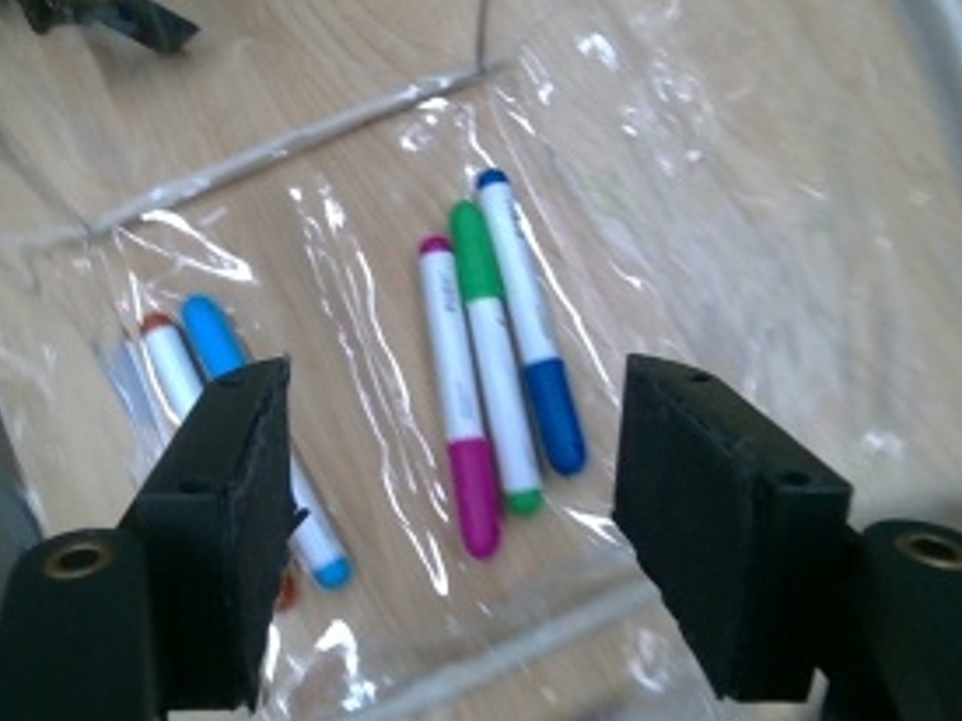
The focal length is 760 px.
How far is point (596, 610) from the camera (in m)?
0.294
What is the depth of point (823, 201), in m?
0.337
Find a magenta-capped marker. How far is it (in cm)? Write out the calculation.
Position in the image: (470, 456)
Edges: (437, 235), (487, 557)
Apparent size = √((487 - 437)² + (557 - 235)²) = 326 px
True size ≈ 13.4 cm
Distance from the camera = focal length · true size / apparent size = 760 · 13.4 / 326 = 31.2 cm
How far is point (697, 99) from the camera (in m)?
0.352
